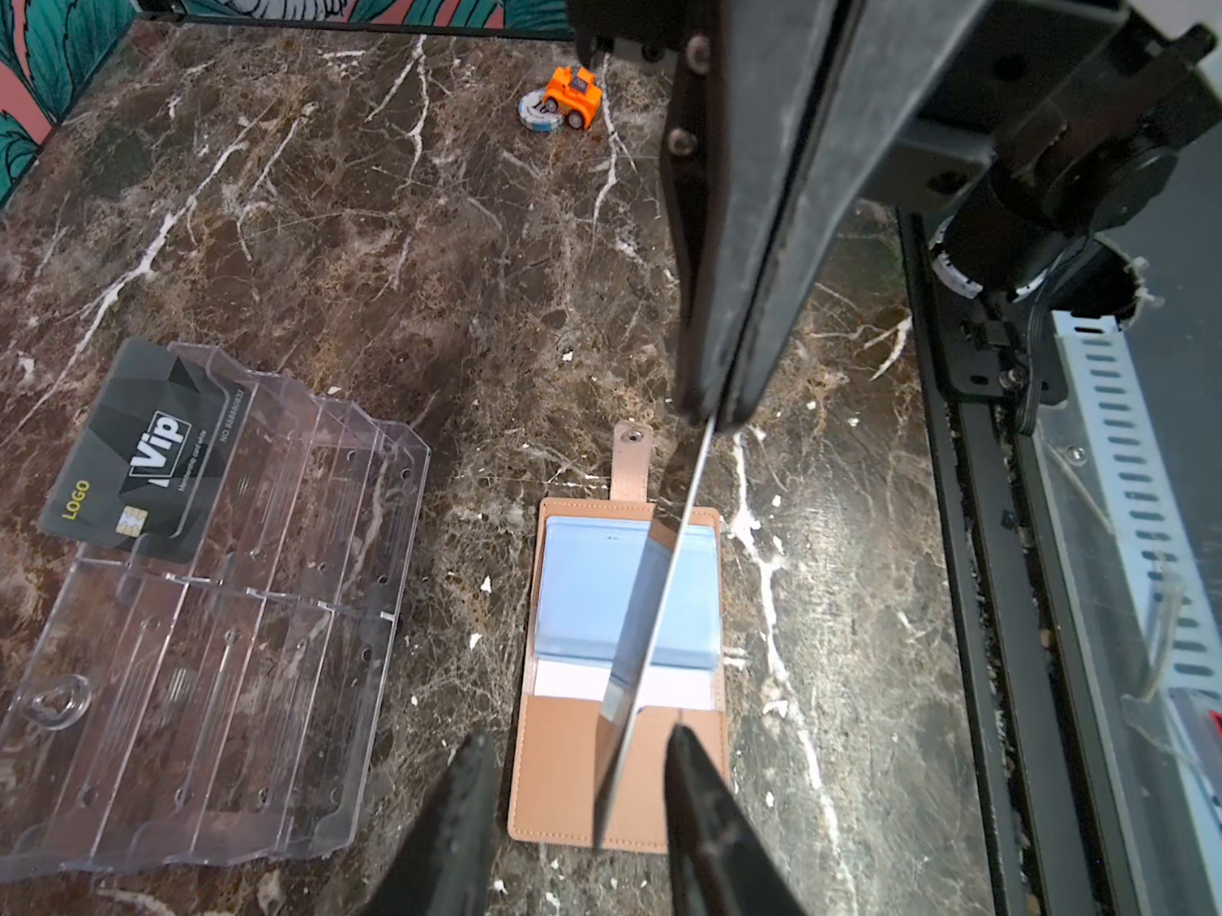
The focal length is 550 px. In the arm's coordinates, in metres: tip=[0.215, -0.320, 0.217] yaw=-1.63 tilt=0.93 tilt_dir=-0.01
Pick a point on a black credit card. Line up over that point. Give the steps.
Black credit card: pixel (133, 494)
Where the gripper would land: (601, 745)
Offset right in the picture ≈ -0.201 m
Offset up in the picture ≈ 0.092 m
Picture right, in the arm's axes = (cos(yaw), sin(yaw)) = (cos(-1.63), sin(-1.63)) = (-0.059, -0.998)
Picture up, in the arm's axes = (-sin(yaw), cos(yaw)) = (0.998, -0.059)
Move = offset right * picture right + offset up * picture up = -0.201 * (-0.059, -0.998) + 0.092 * (0.998, -0.059) = (0.104, 0.195) m
New position = tip + move = (0.215, -0.320) + (0.104, 0.195) = (0.319, -0.125) m
Distance to move = sqrt(0.104^2 + 0.195^2) = 0.221 m
Already lined up (within 0.02 m)? 0.221 >= 0.02, so no
